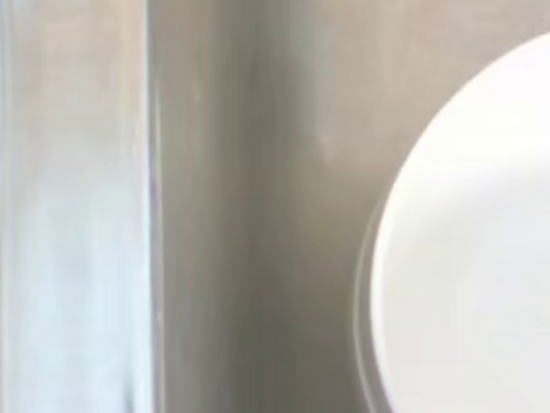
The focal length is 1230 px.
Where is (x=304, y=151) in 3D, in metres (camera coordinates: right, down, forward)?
(0.011, -0.020, 0.442)

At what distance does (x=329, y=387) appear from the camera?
43.3cm

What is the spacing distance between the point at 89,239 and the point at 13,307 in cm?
1.8

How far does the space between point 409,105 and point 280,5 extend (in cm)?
5.9

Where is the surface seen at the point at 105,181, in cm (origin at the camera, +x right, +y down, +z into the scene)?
(-3.1, -0.4, 22.7)

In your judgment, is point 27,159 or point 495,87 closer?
point 27,159

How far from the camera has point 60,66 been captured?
0.752 ft

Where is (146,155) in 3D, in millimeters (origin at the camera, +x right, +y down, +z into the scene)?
(-24, -9, 228)

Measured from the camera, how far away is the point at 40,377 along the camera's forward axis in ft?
0.73

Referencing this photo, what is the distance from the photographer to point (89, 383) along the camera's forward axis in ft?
0.73

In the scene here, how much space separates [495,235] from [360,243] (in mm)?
100

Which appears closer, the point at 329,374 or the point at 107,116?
the point at 107,116

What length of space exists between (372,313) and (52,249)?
0.12 meters

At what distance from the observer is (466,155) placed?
0.33 m

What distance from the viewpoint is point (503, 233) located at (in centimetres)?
34.4

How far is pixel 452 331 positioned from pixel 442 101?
0.12 m

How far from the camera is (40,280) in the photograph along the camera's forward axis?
22.5cm

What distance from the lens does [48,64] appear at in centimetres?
22.9

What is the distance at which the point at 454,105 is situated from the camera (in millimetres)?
328

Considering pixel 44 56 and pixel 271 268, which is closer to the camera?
pixel 44 56

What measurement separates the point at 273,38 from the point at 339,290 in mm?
94
